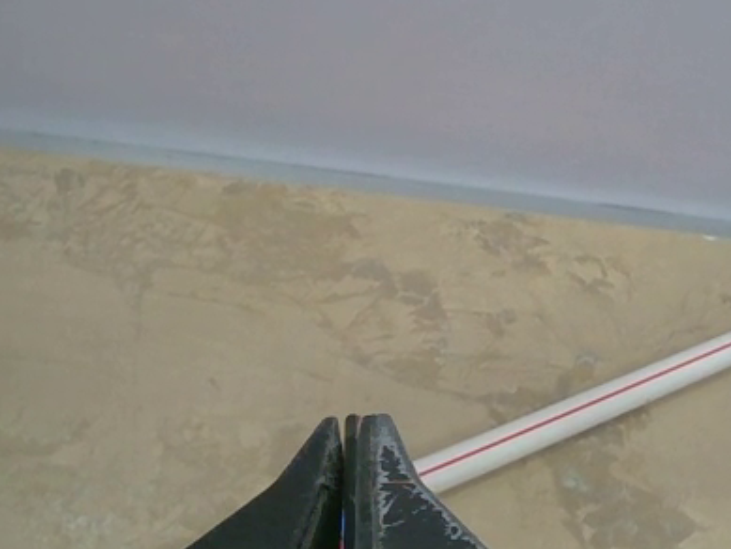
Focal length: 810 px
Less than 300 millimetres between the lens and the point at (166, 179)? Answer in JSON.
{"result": false}

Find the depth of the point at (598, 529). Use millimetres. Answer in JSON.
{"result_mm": 530}

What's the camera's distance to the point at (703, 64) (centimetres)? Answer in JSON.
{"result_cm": 58.4}

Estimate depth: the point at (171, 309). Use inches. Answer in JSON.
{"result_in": 22.7}

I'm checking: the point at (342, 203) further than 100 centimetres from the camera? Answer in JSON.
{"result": false}

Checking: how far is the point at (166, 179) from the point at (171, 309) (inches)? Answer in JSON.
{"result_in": 4.7}

